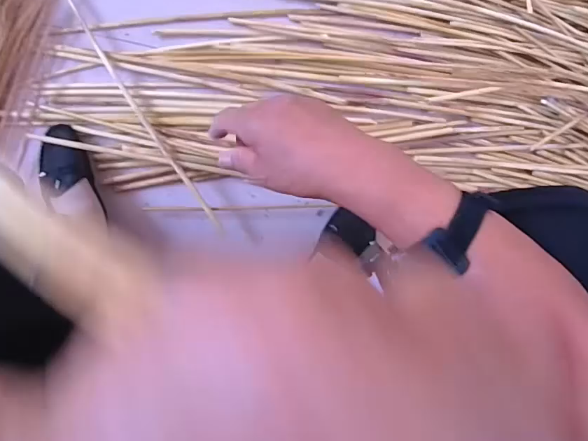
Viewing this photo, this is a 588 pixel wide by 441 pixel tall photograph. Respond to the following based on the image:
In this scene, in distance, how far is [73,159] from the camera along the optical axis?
0.563 meters

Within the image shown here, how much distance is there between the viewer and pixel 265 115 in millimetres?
306

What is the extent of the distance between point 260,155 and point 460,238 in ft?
0.500

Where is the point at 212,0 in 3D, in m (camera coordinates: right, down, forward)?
(-0.123, -0.318, 0.564)

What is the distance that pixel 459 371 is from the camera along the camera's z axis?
14.35 inches

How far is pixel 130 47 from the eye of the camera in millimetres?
556

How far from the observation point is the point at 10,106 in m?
0.537

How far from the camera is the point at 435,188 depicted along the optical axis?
0.280 m

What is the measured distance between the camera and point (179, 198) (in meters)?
0.605

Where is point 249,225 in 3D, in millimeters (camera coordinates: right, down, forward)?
(-67, 8, 648)

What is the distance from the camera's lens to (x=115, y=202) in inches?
23.95

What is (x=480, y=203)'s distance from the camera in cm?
27.6

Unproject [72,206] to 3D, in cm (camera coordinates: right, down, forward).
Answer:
(-32.2, -1.4, 56.8)

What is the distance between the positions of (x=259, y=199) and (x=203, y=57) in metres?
0.223
